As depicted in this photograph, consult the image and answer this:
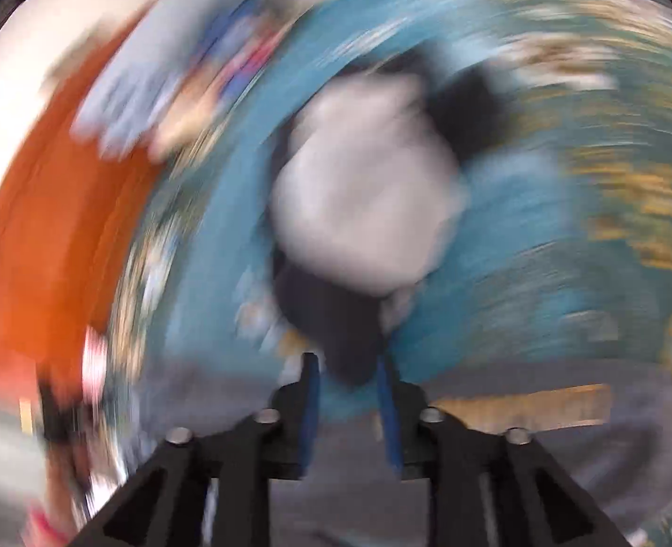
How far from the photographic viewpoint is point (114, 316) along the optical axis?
0.734 m

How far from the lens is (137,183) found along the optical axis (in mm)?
842

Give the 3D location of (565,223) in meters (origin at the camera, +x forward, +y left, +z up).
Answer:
(0.178, -0.187, 0.044)

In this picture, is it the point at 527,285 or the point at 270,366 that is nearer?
the point at 527,285

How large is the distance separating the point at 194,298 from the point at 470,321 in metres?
0.444

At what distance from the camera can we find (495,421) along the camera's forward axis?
0.165m

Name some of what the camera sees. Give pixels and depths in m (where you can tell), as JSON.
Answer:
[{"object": "blanket", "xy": [557, 255], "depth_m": 0.177}, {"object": "dark garment", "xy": [338, 325]}]

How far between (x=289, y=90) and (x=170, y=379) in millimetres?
644

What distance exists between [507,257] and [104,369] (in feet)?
3.478

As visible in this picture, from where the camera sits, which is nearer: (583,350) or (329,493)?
(583,350)

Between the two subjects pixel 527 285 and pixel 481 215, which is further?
pixel 481 215

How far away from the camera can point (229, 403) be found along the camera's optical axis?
1.078 ft

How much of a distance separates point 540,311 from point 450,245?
0.314 ft

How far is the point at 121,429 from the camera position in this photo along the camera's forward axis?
530 millimetres

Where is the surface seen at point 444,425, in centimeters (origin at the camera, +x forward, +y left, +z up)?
(7.0, -3.1, -4.3)

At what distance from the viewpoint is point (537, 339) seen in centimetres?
16.9

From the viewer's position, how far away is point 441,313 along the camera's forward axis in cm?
22.0

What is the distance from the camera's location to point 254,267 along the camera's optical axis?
39.8 centimetres
